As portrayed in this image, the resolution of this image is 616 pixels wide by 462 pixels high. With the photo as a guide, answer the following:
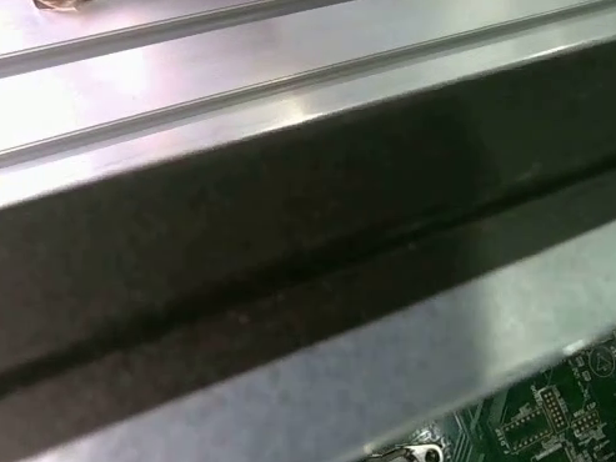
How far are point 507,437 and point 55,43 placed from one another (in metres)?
0.240

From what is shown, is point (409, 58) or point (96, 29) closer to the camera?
point (96, 29)

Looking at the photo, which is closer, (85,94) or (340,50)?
(85,94)

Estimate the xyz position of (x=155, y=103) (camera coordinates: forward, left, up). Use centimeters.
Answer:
(20.9, 6.4, 5.4)

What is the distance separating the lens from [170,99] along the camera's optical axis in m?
0.211

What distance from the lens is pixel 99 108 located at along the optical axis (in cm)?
20.3

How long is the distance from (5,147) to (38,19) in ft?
0.193

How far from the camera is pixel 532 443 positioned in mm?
186

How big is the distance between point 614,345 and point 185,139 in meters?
0.199

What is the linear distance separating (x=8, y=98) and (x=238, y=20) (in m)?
0.102

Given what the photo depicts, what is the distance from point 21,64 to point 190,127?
7.2 centimetres

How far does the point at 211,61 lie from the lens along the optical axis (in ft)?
0.721

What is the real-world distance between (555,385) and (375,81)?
0.499 feet

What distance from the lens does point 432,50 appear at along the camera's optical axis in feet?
0.804

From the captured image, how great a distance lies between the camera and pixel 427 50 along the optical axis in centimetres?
24.5

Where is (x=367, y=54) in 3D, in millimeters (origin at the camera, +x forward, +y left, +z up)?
(238, -28, 83)

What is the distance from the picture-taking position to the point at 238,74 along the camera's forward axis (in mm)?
221

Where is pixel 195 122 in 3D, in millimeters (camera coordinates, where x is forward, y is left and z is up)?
(210, 47, 45)

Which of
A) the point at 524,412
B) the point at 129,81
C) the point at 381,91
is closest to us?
the point at 524,412

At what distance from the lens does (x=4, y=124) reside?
0.633 feet

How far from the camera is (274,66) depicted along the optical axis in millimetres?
226

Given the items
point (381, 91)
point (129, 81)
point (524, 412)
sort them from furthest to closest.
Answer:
point (381, 91) > point (129, 81) > point (524, 412)

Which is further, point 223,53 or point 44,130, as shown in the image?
point 223,53
